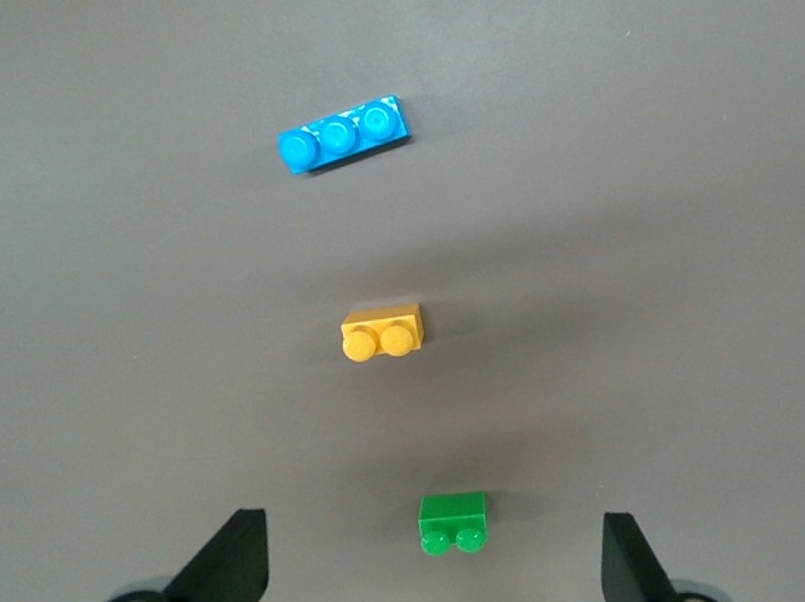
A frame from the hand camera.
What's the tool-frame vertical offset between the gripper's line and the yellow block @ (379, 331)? Roughly 1.7 cm up.
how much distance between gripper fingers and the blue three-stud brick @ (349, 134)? Distance is 32.7 cm.
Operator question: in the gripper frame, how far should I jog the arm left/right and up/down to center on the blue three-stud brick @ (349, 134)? Shift 8.1 cm left and 16.9 cm up.
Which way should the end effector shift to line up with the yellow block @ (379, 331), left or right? Left.
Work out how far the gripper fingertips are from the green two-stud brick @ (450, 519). Around 39.1 cm, I'd say.
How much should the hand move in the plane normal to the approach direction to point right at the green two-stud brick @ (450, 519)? The gripper should go 1.2 cm left and 16.6 cm down.
